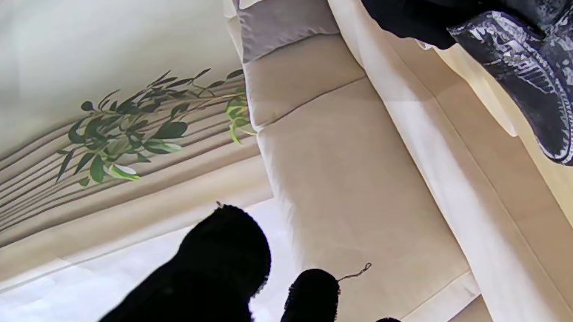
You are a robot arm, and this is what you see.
the surface at 129,206 camera depth:
618 mm.
the surface at 31,185 camera depth:
701 mm.
the surface at 64,313 camera depth:
577 mm.
the surface at 358,320 camera depth:
471 mm.
the surface at 402,109 camera depth:
584 mm.
the surface at 303,180 camera depth:
571 mm.
point-to-point distance the surface at 402,109–the surface at 303,180:
177 mm.
